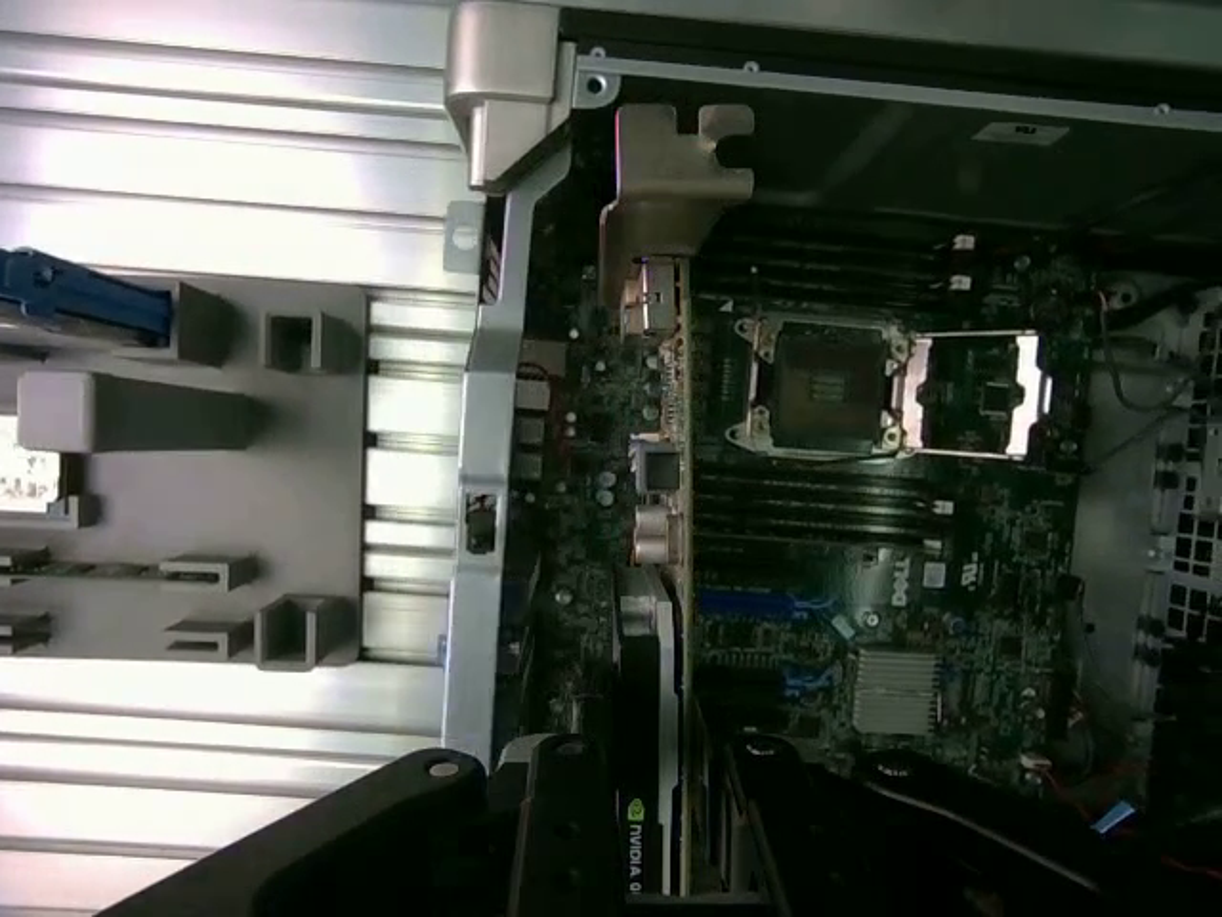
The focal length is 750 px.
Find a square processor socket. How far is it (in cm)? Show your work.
Position in the image: (825, 392)
Edges: (750, 383), (897, 394)
Span in pixels = √((897 - 750)² + (394 - 383)²) = 147 px
Actual span ≈ 7.7 cm
Depth = focal length · actual span / span in pixels = 750 · 7.7 / 147 = 39.3 cm
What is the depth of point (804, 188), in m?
0.370
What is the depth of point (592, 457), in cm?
39.5
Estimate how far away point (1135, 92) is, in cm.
25.0
